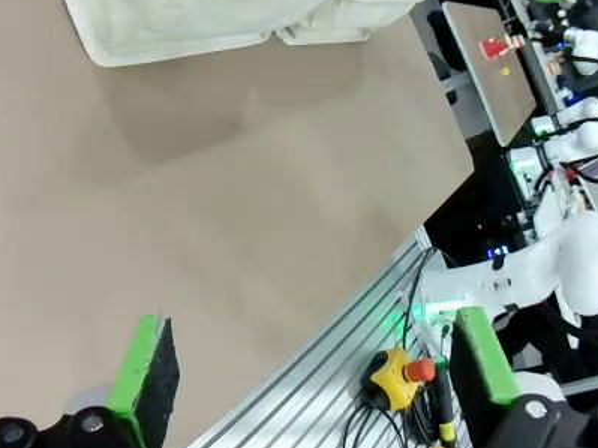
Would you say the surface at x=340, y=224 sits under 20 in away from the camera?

no

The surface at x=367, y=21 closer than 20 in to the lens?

no

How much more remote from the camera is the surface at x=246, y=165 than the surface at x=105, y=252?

around 6.3 in

